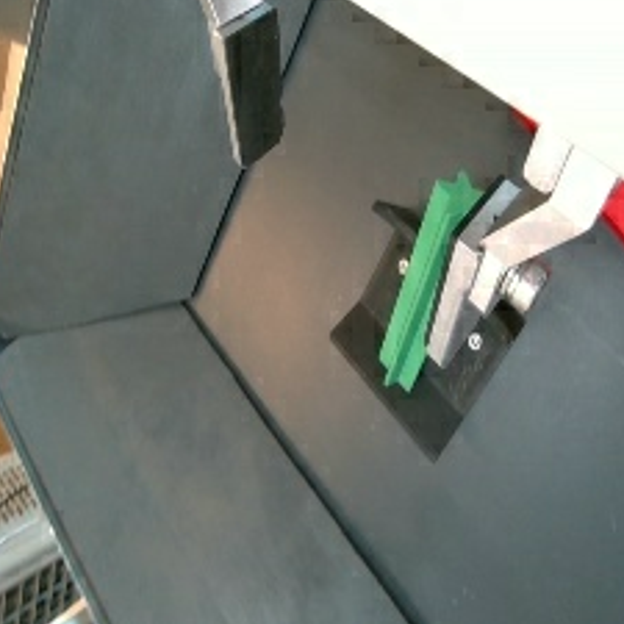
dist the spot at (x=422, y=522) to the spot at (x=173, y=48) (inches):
15.9
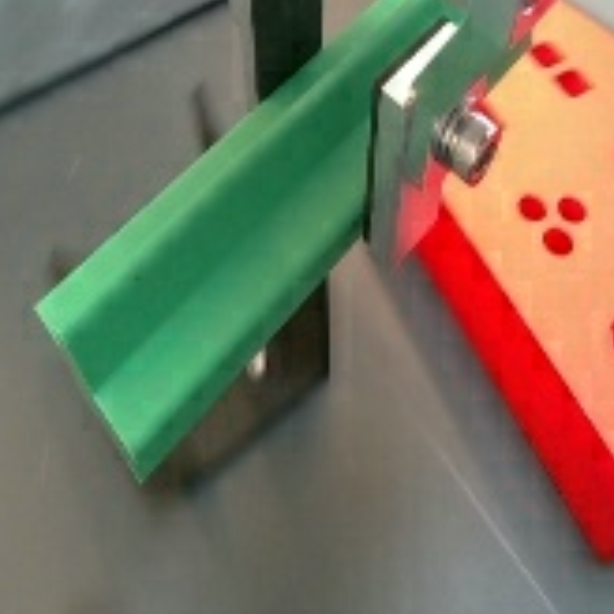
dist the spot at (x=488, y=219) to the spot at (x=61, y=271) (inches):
8.9
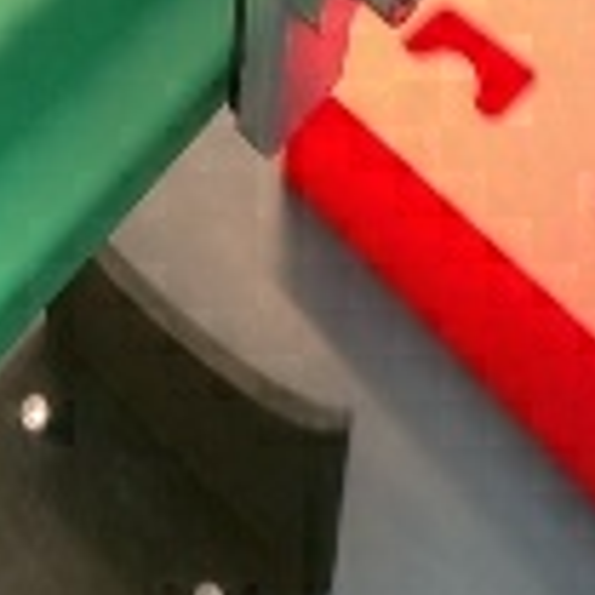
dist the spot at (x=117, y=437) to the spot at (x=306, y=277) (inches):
3.4
